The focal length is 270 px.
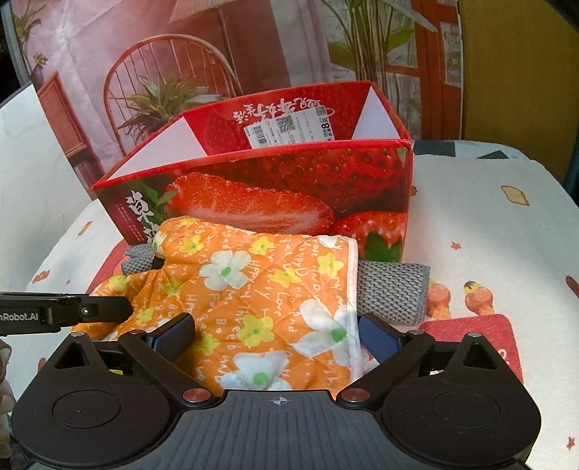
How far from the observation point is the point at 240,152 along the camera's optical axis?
191 mm

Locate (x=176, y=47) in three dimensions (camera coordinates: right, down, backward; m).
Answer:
(-0.233, -0.469, -0.457)

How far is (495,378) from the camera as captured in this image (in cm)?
5.0

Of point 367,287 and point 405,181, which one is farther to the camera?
point 367,287

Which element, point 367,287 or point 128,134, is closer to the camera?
point 367,287

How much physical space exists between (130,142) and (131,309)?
708 millimetres

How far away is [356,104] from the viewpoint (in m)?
0.334

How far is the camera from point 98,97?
0.562 m

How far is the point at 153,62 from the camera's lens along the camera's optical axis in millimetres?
486

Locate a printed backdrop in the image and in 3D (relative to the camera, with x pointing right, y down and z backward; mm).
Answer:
(203, 47), at (-166, -454, -456)

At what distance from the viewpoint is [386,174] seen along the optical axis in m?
0.174

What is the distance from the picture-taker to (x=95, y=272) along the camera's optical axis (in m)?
0.359

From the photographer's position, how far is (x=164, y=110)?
58.6 centimetres

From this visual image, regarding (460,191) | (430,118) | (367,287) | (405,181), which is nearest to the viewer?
(405,181)

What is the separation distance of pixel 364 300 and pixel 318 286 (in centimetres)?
8.3

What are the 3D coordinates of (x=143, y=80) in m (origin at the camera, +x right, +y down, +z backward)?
(-0.342, -0.437, -0.525)

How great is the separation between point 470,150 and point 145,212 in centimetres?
52.2

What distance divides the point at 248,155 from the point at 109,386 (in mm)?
173
